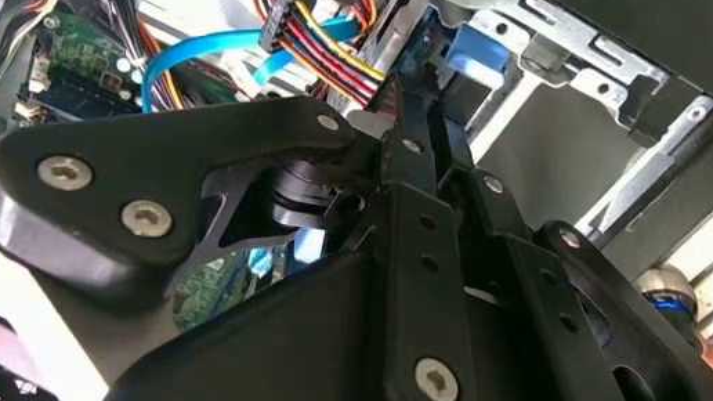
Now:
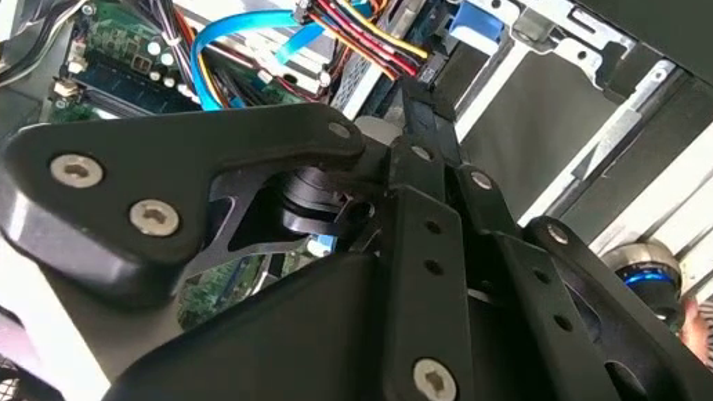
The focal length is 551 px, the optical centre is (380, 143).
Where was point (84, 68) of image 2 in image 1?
[47, 87]
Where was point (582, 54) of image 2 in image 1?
[604, 87]
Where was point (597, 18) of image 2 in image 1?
[624, 47]
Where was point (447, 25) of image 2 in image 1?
[442, 52]
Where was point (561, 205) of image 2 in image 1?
hidden
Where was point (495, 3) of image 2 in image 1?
[500, 28]
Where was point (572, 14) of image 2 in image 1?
[594, 43]
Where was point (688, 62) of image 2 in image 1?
out of view
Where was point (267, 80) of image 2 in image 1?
[245, 102]
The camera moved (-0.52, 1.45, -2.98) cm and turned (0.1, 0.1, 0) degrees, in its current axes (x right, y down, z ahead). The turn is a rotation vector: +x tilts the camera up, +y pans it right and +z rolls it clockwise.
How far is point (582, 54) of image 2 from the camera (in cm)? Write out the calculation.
Same point in image 1: (604, 87)
Lens distortion: small
With the camera's turn undone = (604, 87) rotated by (-0.1, -0.1, 0) degrees = (603, 88)
Parallax in y = 88 − 54 = 34 px
Pixels from centre = 88 − 143 = -55 px
Depth = (focal length × move down − pixels from centre × move ahead) / parallax = (551 × 1.45 − (-55) × (-2.98)) / 34 = (798.95 − 163.9) / 34 = 635.05 / 34 = 18.7 cm
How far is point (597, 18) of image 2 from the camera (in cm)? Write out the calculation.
Same point in image 1: (624, 47)
Lens distortion: small
With the camera's turn undone = (624, 47) rotated by (-0.1, -0.1, 0) degrees = (623, 48)
Parallax in y = 48 − 18 = 30 px
Pixels from centre = 48 − 143 = -95 px
Depth = (focal length × move down − pixels from centre × move ahead) / parallax = (551 × 1.45 − (-95) × (-2.98)) / 30 = (798.95 − 283.1) / 30 = 515.85 / 30 = 17.2 cm
